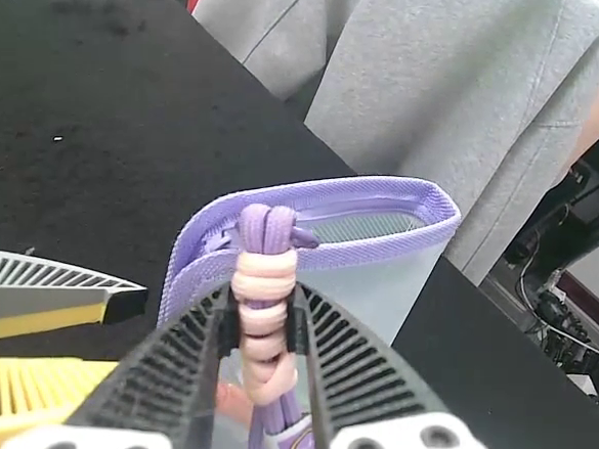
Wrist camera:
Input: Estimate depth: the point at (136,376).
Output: Around 9.0 cm.
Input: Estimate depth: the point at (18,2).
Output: Around 46.4 cm.
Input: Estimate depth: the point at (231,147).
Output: Around 45.4 cm.
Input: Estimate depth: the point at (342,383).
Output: Around 9.2 cm.
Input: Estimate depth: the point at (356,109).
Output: Around 53.8 cm.
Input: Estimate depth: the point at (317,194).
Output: Around 17.5 cm.
